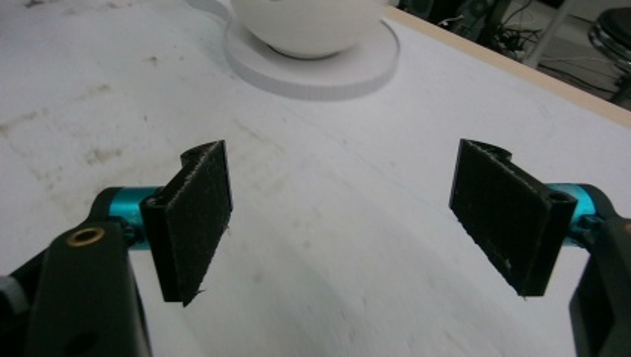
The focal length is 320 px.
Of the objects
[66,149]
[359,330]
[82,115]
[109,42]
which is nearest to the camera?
[359,330]

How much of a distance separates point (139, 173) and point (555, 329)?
25.1cm

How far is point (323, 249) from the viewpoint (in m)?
0.182

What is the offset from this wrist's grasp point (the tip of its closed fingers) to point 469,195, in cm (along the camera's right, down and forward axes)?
(4.0, -0.1, -1.0)

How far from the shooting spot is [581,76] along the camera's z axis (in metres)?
1.593

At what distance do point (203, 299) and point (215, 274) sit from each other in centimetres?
1.4

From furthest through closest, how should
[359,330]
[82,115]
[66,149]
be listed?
[82,115] > [66,149] > [359,330]

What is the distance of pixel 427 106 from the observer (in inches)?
10.73

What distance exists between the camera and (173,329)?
0.149 m

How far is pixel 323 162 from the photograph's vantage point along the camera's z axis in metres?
0.223

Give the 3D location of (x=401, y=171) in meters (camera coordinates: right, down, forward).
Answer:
(0.059, -0.004, 0.223)

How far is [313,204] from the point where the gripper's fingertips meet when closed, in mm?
89

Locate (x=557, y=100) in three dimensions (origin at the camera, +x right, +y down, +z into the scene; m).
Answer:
(0.222, -0.071, 0.294)

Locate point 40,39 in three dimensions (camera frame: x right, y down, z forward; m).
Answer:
(-0.248, -0.125, 0.290)

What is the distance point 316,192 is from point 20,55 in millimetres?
282

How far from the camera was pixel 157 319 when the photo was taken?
0.497 ft

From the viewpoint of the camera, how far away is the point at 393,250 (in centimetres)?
18.5

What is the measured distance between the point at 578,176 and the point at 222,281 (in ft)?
0.836

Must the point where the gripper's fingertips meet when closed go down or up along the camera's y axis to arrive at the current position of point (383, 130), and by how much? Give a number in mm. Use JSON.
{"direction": "up", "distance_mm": 43}

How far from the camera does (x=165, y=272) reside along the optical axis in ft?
0.248

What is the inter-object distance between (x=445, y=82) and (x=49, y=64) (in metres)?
0.343

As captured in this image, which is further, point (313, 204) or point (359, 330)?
point (313, 204)

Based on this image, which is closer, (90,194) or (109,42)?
(90,194)

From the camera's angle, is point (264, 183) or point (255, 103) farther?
point (255, 103)

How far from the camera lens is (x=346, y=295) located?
16.6 centimetres

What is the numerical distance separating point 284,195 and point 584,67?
2097 millimetres

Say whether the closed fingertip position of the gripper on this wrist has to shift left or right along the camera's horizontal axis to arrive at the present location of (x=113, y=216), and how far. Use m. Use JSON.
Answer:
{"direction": "left", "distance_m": 0.059}
